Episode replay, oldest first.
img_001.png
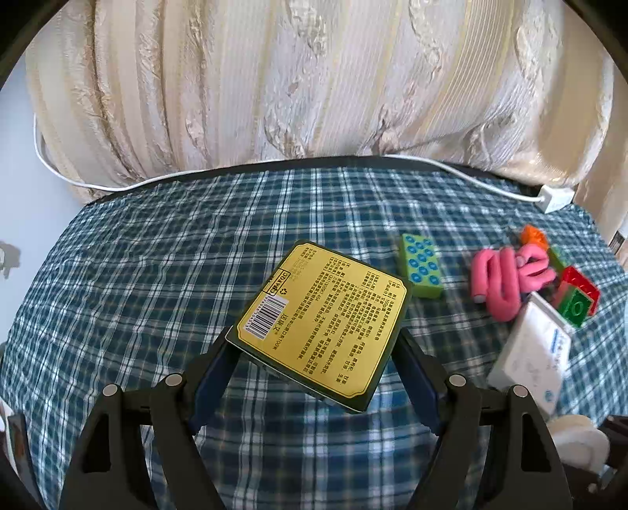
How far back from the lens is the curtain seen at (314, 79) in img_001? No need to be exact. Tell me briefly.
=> 26 cm.
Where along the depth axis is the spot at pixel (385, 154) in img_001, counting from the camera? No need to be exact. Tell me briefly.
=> I'd estimate 36 cm.
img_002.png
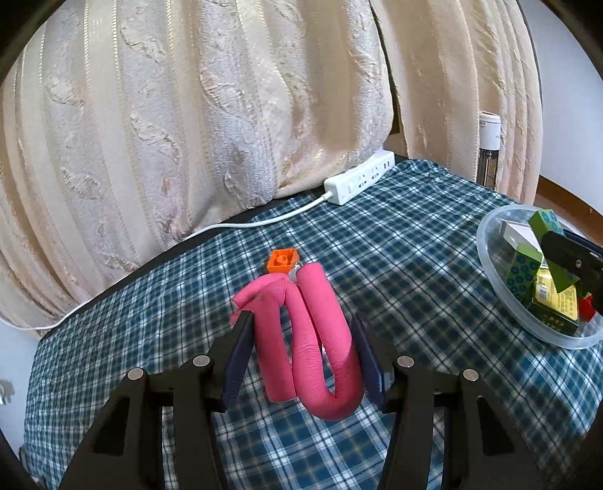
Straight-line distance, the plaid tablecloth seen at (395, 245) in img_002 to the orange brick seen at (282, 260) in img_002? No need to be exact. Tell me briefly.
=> Roughly 14 cm.
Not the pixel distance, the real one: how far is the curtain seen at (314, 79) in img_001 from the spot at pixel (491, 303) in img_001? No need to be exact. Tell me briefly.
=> Roughly 34 cm.
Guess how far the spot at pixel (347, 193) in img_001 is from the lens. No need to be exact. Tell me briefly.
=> It's 28 cm away.
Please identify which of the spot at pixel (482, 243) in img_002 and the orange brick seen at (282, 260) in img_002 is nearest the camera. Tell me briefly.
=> Going with the spot at pixel (482, 243) in img_002.
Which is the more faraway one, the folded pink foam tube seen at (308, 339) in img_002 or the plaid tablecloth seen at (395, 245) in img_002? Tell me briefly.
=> The plaid tablecloth is the more distant one.
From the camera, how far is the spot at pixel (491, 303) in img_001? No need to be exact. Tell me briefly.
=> Estimated at 16 cm.
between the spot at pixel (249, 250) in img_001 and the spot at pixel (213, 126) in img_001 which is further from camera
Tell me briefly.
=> The spot at pixel (213, 126) in img_001 is farther.
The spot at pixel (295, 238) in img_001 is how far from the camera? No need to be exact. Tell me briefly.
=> That's 23 cm.
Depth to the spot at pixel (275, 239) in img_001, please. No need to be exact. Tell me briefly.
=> Its depth is about 23 cm.
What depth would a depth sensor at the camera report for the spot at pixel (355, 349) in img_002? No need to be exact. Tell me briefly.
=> Close to 9 cm.
